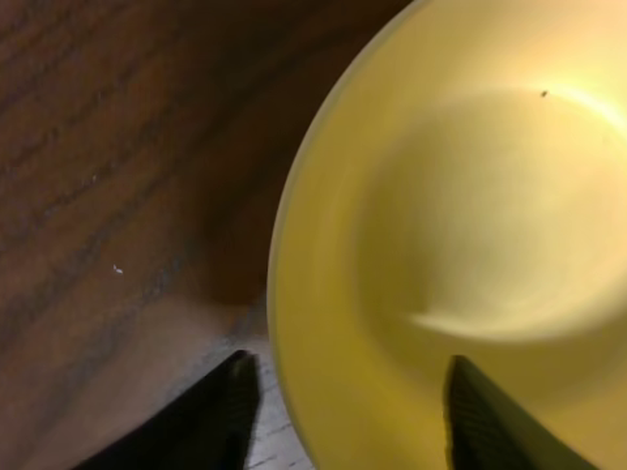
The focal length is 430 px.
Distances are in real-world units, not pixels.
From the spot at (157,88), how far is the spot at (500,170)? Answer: ~9.1 centimetres
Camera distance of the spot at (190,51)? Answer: ~10.9 centimetres
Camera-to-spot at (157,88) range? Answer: ~11.1 centimetres
